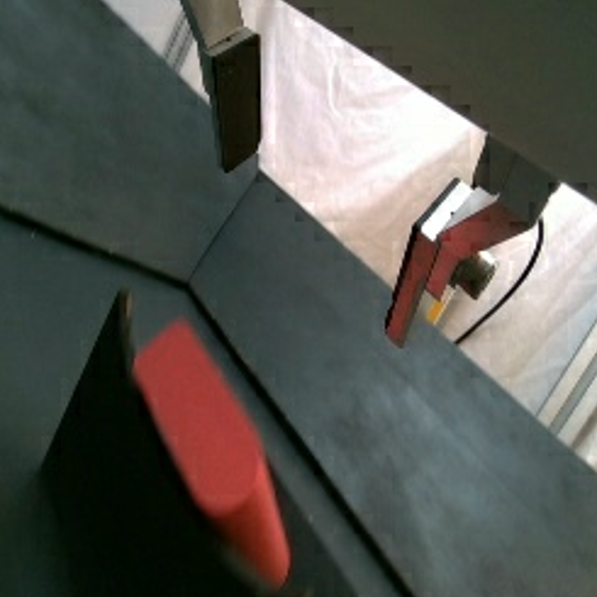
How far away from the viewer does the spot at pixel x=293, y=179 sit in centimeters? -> roughly 69.0 centimetres
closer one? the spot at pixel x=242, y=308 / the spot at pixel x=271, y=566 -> the spot at pixel x=271, y=566
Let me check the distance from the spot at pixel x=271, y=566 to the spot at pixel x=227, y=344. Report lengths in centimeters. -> roughly 27.0 centimetres
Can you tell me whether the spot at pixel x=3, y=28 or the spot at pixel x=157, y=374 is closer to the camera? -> the spot at pixel x=157, y=374
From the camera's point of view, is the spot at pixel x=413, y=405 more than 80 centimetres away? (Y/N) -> N
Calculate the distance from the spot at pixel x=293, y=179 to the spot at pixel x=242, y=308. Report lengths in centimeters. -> roughly 30.2 centimetres
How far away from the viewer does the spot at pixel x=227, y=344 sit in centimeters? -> roughly 42.1 centimetres
